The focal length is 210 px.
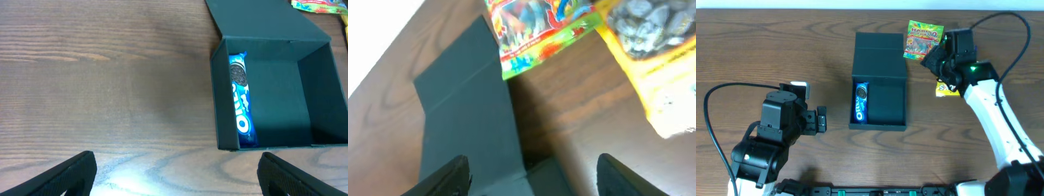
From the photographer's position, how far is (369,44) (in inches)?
17.50

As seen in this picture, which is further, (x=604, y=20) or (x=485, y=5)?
(x=485, y=5)

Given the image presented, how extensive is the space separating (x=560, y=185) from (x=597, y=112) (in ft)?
0.33

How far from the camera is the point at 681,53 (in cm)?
18.4

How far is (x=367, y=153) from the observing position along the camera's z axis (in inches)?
19.58

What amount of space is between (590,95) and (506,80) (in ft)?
0.38

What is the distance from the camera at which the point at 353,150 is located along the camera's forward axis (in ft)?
1.73

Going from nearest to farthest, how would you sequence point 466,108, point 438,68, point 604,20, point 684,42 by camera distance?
1. point 684,42
2. point 604,20
3. point 466,108
4. point 438,68

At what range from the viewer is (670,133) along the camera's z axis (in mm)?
204

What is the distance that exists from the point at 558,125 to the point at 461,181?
0.20m

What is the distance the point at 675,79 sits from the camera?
0.19m

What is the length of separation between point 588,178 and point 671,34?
184 mm

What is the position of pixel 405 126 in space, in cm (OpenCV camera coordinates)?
(-23.9, 5.8, 42.8)

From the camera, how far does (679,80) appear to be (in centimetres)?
18.6

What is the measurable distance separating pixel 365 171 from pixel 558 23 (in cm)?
55.3

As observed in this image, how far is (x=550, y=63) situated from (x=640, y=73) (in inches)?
4.42

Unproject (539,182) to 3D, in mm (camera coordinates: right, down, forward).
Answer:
(20, 95, 228)

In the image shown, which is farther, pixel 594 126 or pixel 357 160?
pixel 357 160

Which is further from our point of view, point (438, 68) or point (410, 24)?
point (410, 24)

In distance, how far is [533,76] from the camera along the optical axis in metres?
0.29

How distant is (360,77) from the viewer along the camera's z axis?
0.52 meters

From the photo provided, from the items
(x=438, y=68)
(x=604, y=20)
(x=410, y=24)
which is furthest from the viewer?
(x=410, y=24)

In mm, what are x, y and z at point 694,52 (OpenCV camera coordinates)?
(157, -41, 178)
